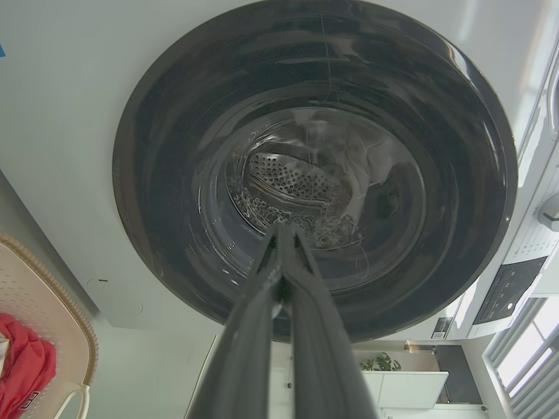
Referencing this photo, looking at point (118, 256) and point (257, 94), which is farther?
point (118, 256)

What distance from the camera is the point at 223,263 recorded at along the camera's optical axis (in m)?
0.45

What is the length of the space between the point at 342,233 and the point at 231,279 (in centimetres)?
19.6

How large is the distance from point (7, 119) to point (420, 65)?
1.626ft

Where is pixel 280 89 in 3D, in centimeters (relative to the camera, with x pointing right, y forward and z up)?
(0.2, 29.4, 12.2)

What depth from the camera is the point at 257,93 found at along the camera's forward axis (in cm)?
29.7

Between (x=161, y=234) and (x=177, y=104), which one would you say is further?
(x=161, y=234)

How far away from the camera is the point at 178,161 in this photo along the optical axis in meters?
0.34

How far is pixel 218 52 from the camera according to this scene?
27.7cm

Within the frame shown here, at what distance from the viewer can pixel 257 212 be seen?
43.6cm

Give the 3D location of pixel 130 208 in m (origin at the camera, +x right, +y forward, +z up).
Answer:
(-0.187, 0.358, 0.001)

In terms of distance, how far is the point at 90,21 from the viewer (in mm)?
293

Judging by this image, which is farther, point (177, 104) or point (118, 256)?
point (118, 256)

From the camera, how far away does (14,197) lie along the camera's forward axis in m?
0.46

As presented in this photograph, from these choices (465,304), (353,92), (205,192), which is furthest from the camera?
(465,304)

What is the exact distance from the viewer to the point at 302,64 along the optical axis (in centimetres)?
27.6

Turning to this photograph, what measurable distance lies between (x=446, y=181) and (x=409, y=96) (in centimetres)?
11.2

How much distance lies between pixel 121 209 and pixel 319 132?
0.27 metres

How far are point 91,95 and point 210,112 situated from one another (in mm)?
151

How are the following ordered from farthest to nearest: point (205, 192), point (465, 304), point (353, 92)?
point (465, 304) → point (205, 192) → point (353, 92)

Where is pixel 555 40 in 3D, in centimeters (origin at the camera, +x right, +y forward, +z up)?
(27.8, 27.1, 17.2)

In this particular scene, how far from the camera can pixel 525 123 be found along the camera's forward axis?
0.32 metres

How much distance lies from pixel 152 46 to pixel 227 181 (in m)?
0.17
